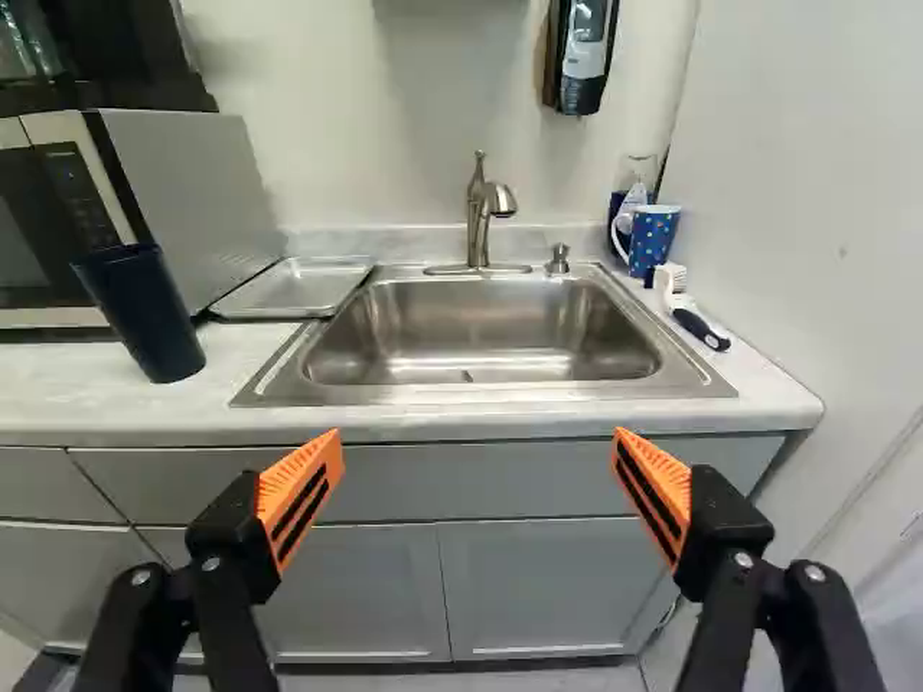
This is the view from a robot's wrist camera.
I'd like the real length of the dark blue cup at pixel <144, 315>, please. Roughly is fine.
19 cm
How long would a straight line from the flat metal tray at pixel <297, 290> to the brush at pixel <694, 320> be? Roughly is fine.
76 cm
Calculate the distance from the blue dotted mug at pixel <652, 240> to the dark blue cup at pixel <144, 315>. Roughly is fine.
86 cm
